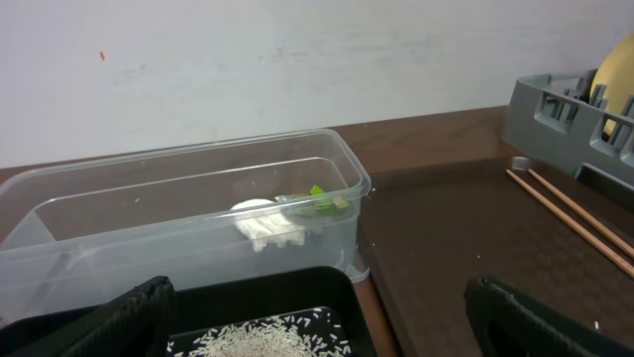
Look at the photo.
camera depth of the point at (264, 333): 26 cm
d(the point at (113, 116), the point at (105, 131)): 3 cm
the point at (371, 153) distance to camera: 52 cm
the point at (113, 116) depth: 54 cm
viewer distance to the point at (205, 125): 57 cm
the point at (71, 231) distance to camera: 34 cm
